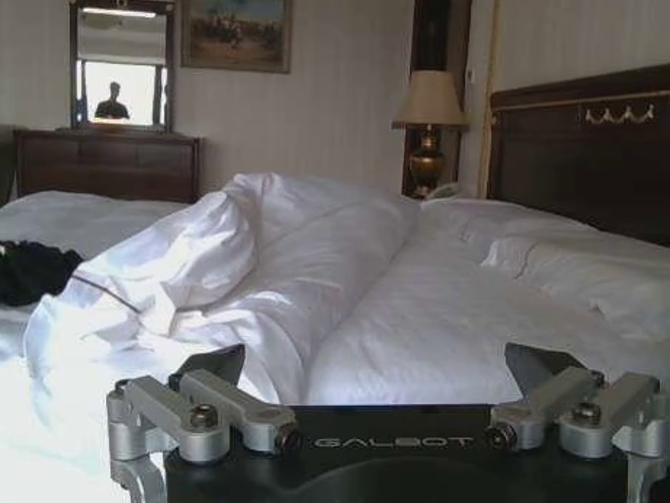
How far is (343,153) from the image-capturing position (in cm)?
449.2

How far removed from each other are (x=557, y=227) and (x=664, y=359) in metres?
1.021

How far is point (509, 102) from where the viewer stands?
259.7cm

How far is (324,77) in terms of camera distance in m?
4.354

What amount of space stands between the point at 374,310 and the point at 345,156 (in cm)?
341.3

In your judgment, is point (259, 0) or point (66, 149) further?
point (259, 0)

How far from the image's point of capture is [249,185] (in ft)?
4.113

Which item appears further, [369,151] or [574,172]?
[369,151]

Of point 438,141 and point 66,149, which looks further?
point 66,149

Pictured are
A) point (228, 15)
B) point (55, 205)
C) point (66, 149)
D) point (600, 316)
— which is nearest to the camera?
point (600, 316)

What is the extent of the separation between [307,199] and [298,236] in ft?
0.397

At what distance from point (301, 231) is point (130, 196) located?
289.9 cm

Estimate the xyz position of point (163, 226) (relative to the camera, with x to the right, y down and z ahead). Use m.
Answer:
(-0.244, -0.037, 0.821)

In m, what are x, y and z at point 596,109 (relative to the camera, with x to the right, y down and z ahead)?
(0.925, -0.501, 1.979)

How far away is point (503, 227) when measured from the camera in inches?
76.82

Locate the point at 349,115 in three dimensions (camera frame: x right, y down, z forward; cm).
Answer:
(11.6, -106.6, 444.2)

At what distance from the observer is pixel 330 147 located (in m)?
4.471

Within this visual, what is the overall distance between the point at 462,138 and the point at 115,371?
2.882 meters

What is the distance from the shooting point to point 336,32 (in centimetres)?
429.9

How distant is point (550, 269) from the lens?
1.445 m

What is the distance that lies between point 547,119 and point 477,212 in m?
0.523

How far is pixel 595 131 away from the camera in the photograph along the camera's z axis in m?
1.994

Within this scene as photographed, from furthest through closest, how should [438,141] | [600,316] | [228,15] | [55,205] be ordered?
1. [228,15]
2. [438,141]
3. [55,205]
4. [600,316]
